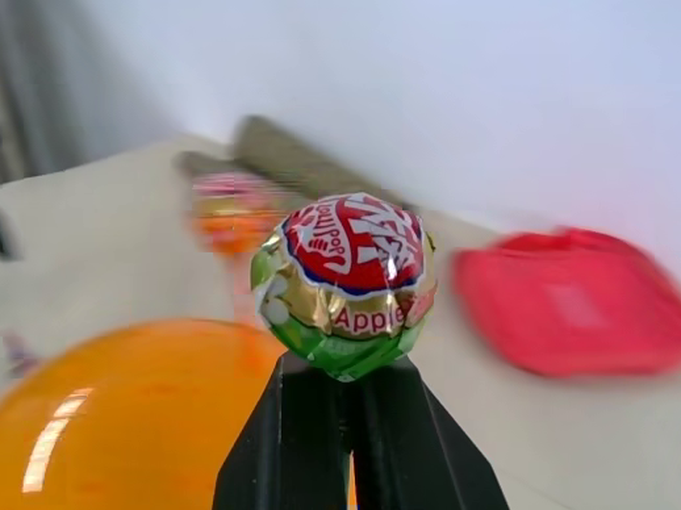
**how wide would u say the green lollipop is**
0.026 m wide.

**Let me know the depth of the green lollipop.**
The camera is 0.068 m from the green lollipop.

